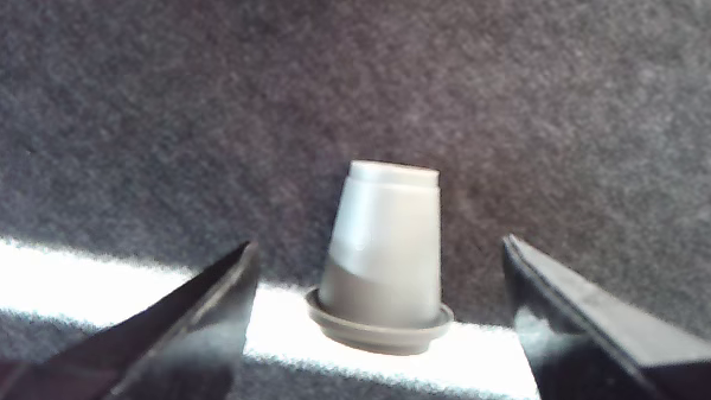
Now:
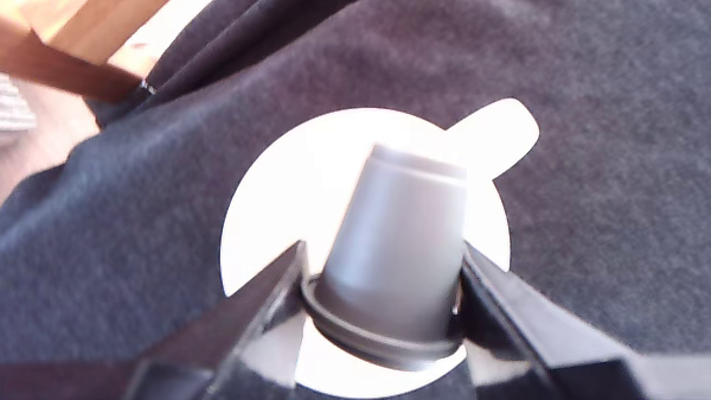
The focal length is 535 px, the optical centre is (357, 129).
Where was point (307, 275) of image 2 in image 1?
moved
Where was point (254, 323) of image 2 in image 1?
on the gripper
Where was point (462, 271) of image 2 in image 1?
on the gripper
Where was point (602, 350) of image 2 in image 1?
on the gripper
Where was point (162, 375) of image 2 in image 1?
on the gripper
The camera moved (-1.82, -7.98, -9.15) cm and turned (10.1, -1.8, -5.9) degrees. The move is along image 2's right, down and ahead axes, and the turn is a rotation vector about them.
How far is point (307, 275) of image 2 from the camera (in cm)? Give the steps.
Same point in image 1: it moved, so can't triangulate
Depth ≈ 12.2 cm
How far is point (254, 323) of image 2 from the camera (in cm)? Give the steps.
Same point in image 1: it moves with the camera, so can't triangulate
Depth ≈ 9.0 cm
